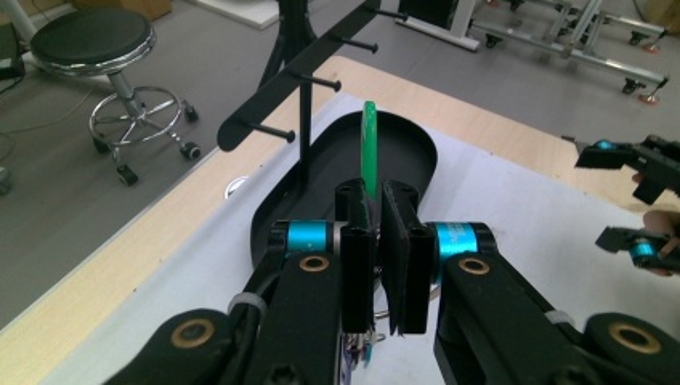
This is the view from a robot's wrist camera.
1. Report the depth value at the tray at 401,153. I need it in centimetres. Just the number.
48.4
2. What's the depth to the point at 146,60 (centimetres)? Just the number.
169.4
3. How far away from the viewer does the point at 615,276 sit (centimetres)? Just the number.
38.4
